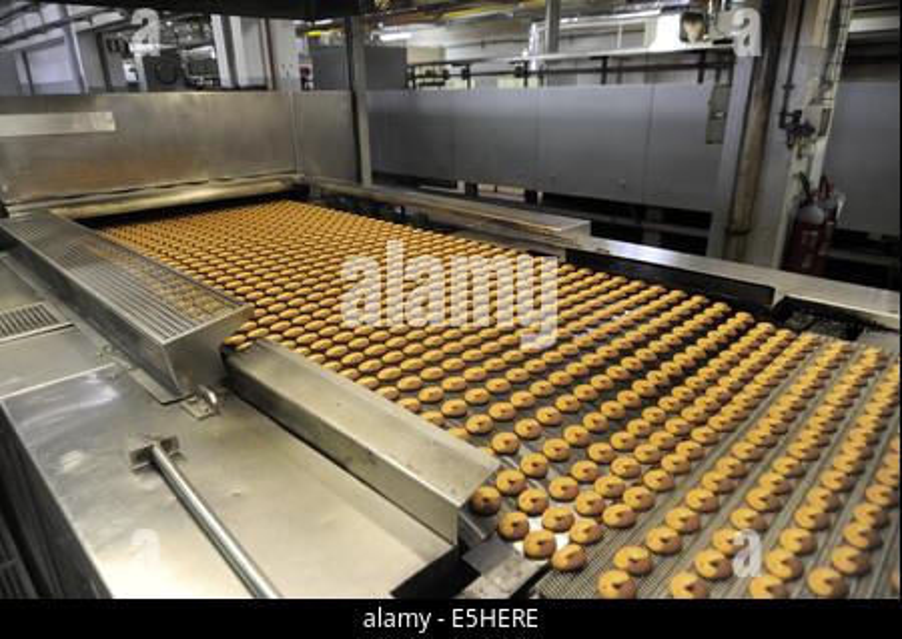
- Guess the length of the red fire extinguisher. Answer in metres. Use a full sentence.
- The estimate for the length of the red fire extinguisher is 0.48m.
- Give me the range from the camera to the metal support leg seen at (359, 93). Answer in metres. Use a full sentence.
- From where the picture was taken, the metal support leg seen at (359, 93) is about 4.21m away.
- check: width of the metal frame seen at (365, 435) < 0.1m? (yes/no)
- No.
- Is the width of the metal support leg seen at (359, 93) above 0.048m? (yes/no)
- Yes.
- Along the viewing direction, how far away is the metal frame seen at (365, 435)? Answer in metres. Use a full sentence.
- The camera sees the metal frame seen at (365, 435) at a depth of 1.53m.
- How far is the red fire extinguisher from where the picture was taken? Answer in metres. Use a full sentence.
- The distance between the lens and the red fire extinguisher is 3.81m.
